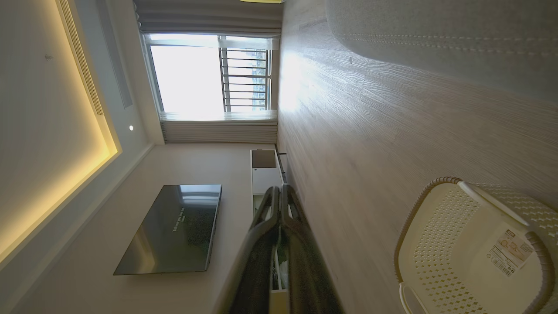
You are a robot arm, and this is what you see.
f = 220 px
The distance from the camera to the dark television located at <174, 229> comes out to 203 cm.
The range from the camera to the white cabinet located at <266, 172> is 226 cm.
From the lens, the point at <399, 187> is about 71 cm away.
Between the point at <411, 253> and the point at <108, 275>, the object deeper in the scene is the point at <108, 275>.
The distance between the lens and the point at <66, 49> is 220 cm.
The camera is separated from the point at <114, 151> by 275 cm.
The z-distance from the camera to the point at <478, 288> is 42 cm.
